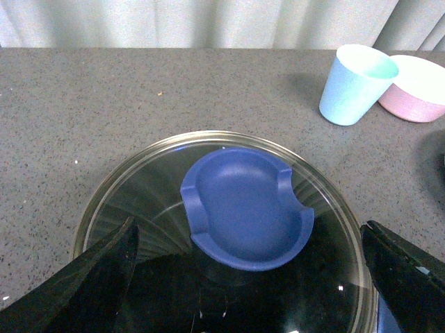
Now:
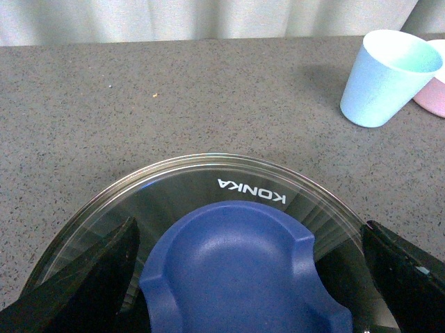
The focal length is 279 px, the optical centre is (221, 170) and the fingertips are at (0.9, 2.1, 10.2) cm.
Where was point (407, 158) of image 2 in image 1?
[373, 151]
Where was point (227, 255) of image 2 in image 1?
[234, 180]
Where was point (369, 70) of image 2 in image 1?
[341, 77]
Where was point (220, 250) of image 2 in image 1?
[228, 177]
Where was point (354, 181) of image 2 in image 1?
[330, 168]
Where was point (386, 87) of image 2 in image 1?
[356, 91]
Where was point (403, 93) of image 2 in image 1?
[369, 96]
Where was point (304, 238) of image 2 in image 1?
[285, 170]
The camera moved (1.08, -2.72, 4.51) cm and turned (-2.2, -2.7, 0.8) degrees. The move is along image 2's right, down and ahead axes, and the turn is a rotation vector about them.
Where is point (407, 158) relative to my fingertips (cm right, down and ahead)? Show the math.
Same point in image 1: (373, 151)
Lens distortion: small
With the camera's turn undone = (373, 151) rotated by (2.2, 2.7, -0.8) degrees = (391, 137)
Shift in y = 137 - 158 = -21 px
Pixels from centre = 137 - 170 = -33 px
Depth = (focal length × move down - pixels from centre × move ahead) / shift = (279 × (-2.72) - (-33) × 4.51) / (-21) = (-758.88 - (-148.83)) / (-21) = -610.05 / (-21) = 29.0 cm
Right of the camera ≈ 19.5 cm
Down from the camera ≈ -1.3 cm
Offset = (right, down, depth) - fingertips = (19.5, -1.3, 29.0) - (0.9, 2.1, 10.2) = (18.6, -3.4, 18.8) cm
Would closing now pinch that exact spot? no
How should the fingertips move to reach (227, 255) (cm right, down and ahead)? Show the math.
Same point in image 1: (234, 180)
Lens distortion: small
With the camera's turn undone = (234, 180) rotated by (2.2, 2.7, -0.8) degrees = (247, 169)
Shift in y = 169 - 255 = -86 px
Pixels from centre = 169 - 170 = -1 px
Depth = (focal length × move down - pixels from centre × move ahead) / shift = (279 × (-2.72) - (-1) × 4.51) / (-86) = (-758.88 - (-4.51)) / (-86) = -754.37 / (-86) = 8.8 cm
Right of the camera = (x - centre x) × depth / focal length = (227 - 221) × 8.8 / 279 = 0.2 cm
Down from the camera = (y - centre y) × depth / focal length = (255 - 170) × 8.8 / 279 = 2.7 cm
Offset = (right, down, depth) - fingertips = (0.2, 2.7, 8.8) - (0.9, 2.1, 10.2) = (-0.7, 0.6, -1.4) cm
Would closing now pinch that exact spot? yes
